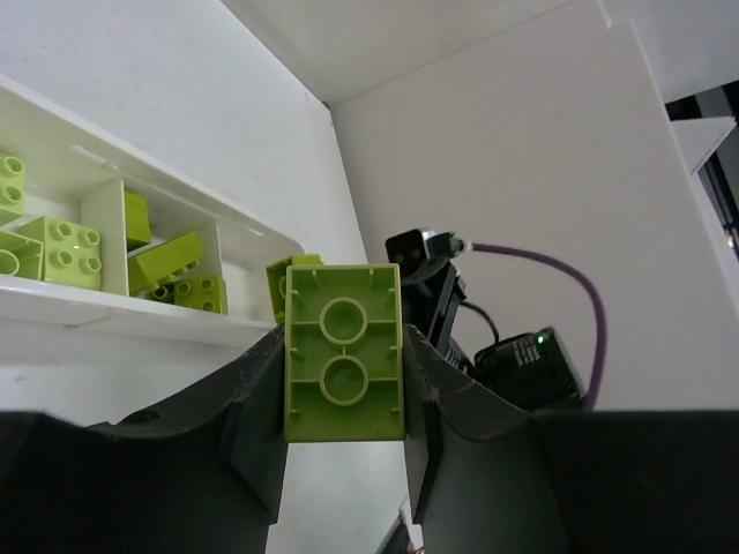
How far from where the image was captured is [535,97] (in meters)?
0.794

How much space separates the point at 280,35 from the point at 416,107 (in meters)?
0.291

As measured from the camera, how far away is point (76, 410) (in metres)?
0.246

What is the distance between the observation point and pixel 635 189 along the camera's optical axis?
73.9 centimetres

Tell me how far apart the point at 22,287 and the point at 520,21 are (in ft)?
2.852

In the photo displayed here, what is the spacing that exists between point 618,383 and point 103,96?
781 millimetres

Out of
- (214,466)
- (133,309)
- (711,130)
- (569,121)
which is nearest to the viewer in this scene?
(214,466)

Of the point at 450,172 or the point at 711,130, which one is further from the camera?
the point at 711,130

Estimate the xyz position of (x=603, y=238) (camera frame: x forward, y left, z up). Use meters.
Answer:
(0.749, -0.386, 0.075)

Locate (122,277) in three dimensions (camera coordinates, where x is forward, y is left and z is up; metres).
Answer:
(0.249, 0.138, 0.003)

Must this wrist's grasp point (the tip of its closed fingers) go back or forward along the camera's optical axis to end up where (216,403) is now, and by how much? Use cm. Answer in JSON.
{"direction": "back", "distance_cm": 6.7}

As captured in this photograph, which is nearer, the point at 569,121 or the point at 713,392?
the point at 713,392

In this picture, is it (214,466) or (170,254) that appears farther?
(170,254)

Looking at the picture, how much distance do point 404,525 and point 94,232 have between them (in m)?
0.557

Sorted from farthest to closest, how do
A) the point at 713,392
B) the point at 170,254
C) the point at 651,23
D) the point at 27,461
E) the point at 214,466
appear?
the point at 651,23 → the point at 713,392 → the point at 170,254 → the point at 214,466 → the point at 27,461

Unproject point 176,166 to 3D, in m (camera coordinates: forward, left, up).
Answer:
(0.385, 0.168, 0.100)

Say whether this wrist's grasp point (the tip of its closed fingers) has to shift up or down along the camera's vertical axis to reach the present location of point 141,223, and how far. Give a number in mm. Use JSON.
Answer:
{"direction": "up", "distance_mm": 53}

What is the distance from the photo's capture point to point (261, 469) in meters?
0.092

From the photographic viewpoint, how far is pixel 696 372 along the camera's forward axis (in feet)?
2.289

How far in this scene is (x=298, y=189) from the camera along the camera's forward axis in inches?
24.34

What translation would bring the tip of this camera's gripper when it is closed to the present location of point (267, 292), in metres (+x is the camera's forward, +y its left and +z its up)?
(0.290, 0.096, 0.007)

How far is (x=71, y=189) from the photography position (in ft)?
0.868

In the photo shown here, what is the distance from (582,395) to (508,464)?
1.061 ft

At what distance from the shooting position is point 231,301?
1.318 ft

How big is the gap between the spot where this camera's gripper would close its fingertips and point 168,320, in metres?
0.156

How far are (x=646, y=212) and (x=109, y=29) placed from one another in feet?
2.502

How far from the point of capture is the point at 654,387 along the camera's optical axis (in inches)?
28.09
